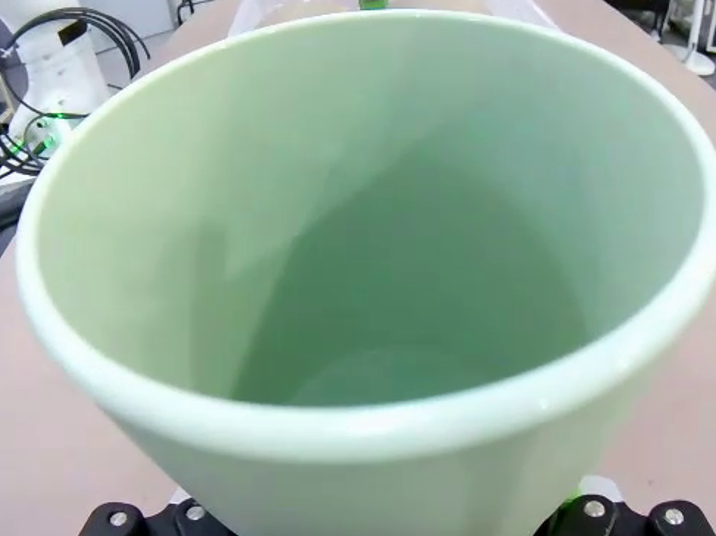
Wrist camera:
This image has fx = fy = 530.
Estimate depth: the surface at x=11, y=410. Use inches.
9.1
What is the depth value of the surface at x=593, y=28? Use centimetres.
52.1
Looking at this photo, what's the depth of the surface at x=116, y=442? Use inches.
8.4
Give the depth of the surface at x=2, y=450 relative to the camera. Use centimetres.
21.3
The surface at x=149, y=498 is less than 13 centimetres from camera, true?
no
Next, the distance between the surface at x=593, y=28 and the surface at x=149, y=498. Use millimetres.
601
